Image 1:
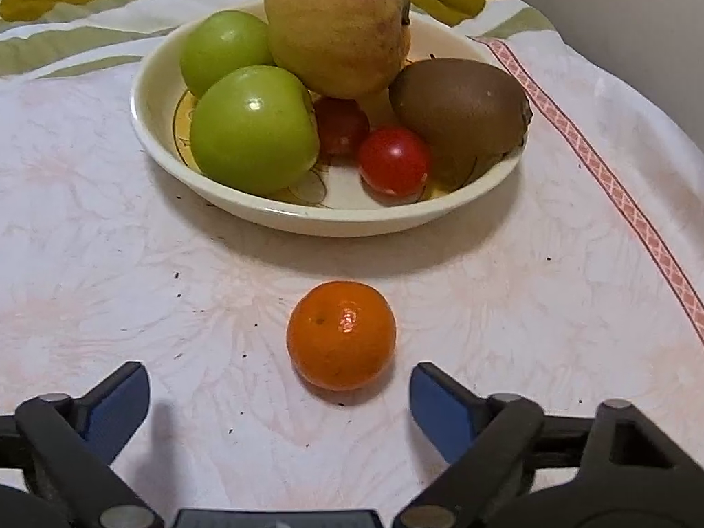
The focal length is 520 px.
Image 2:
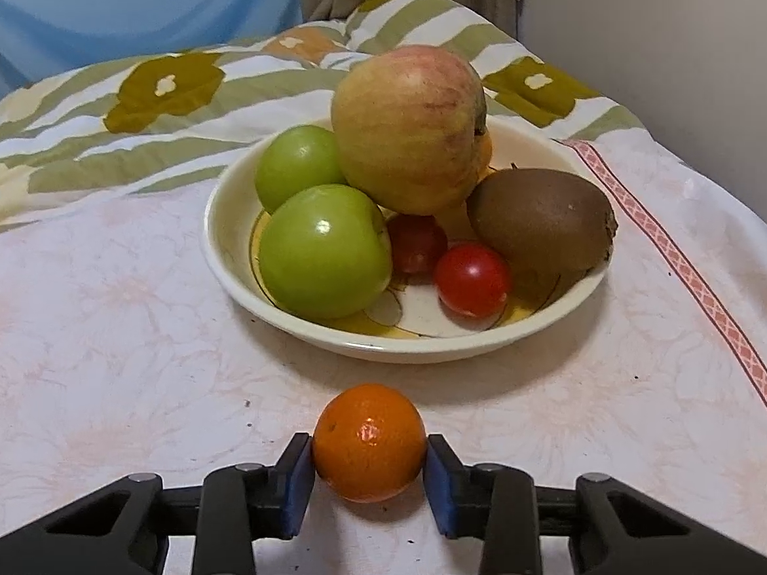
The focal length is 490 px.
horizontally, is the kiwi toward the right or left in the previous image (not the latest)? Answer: Right
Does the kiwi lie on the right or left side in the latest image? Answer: Right
